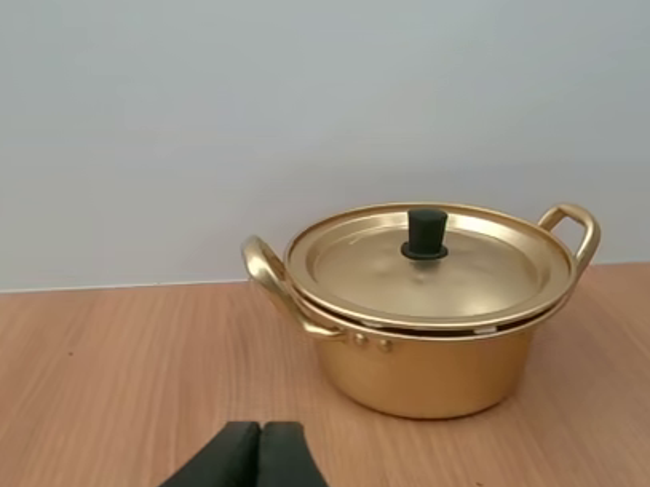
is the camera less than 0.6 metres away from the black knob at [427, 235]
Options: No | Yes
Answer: Yes
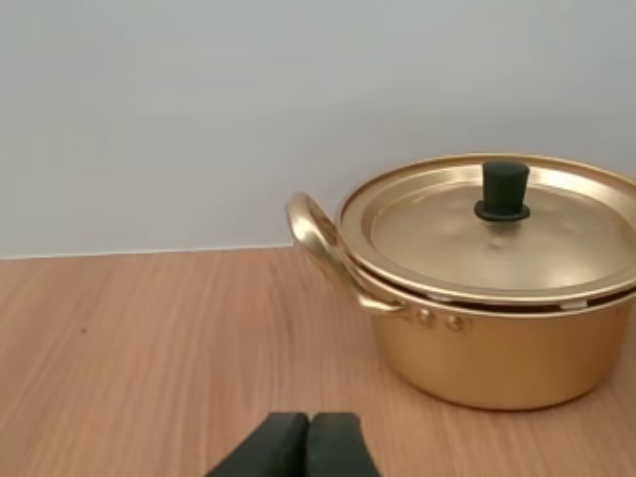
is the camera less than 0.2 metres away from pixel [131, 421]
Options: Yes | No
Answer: No
